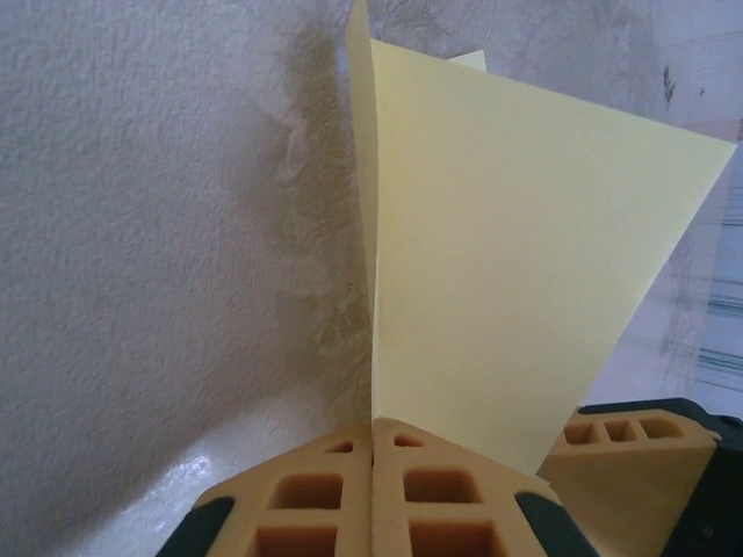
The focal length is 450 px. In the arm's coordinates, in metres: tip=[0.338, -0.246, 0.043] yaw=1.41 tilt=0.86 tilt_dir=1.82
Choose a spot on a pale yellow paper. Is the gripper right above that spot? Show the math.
Pale yellow paper: at (532, 209)
Where the gripper would land: (295, 404)
Offset right in the image: about 0.045 m
Offset up in the image: about 0.047 m
Image right, in the arm's axes = (cos(yaw), sin(yaw)) = (cos(1.41), sin(1.41)) = (0.160, 0.987)
Image up, in the arm's axes = (-sin(yaw), cos(yaw)) = (-0.987, 0.160)
Move = offset right * image right + offset up * image up = 0.045 * (0.160, 0.987) + 0.047 * (-0.987, 0.160) = (-0.039, 0.052) m
Goal = tip + move = (0.338, -0.246) + (-0.039, 0.052) = (0.299, -0.194) m
Length of the move = sqrt((-0.039)^2 + 0.052^2) = 0.065 m
Lined up (within 0.02 m)? 0.065 >= 0.02, so no
